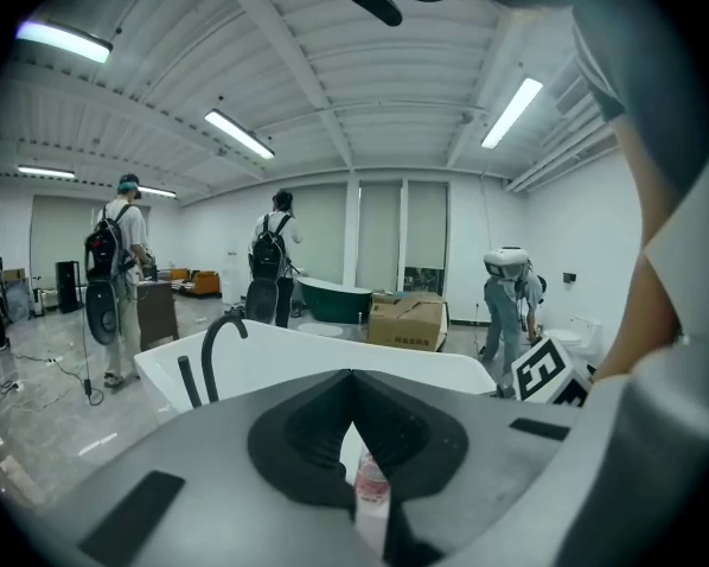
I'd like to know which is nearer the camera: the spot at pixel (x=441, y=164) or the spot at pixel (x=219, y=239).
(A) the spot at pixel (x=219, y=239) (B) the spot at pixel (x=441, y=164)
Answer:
B
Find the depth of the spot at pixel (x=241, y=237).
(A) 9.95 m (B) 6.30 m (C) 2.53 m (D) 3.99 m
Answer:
D
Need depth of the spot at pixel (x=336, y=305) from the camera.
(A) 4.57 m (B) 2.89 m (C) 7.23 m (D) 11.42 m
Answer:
B
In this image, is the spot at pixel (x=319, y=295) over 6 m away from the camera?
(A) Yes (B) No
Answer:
B
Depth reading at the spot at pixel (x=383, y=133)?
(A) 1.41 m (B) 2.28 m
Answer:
B
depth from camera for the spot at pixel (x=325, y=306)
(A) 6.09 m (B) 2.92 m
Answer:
B
